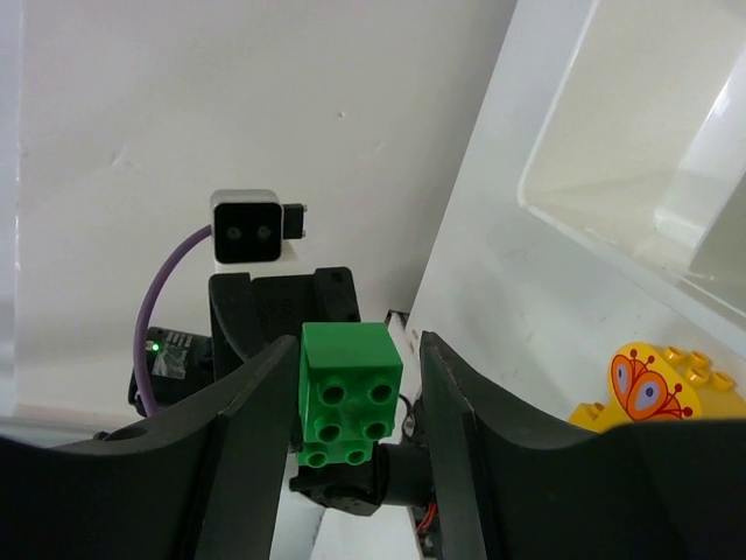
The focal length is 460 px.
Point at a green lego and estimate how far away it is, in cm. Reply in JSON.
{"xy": [351, 362], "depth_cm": 14.6}
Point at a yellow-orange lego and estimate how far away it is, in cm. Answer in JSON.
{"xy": [656, 384], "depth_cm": 22.7}
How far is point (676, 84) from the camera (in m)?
0.25
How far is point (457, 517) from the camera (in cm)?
7.6
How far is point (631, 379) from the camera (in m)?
0.24
